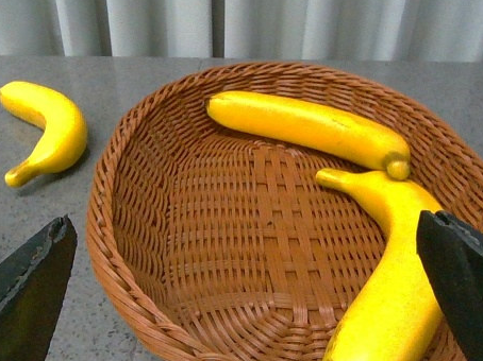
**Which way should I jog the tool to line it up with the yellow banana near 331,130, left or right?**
right

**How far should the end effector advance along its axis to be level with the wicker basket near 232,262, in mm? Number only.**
118

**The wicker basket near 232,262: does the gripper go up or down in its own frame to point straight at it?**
down

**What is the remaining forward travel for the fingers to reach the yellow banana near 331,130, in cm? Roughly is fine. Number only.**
23

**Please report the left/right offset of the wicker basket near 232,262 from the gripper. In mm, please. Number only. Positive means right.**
14

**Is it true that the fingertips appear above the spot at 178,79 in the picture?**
no

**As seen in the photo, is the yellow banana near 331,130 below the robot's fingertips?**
no

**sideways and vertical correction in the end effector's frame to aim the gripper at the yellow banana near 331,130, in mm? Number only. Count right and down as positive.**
(101, 106)

